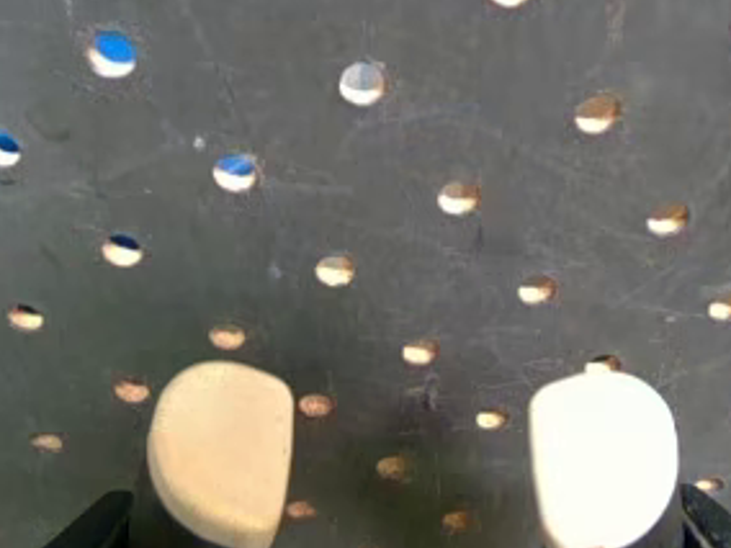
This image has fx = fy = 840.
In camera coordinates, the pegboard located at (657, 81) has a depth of 0.09 meters.
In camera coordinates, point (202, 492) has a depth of 0.08 meters.
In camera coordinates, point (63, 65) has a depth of 0.09 meters.
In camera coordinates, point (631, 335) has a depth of 0.11 meters.
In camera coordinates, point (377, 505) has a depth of 0.14 meters.
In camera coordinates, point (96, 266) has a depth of 0.10 meters.
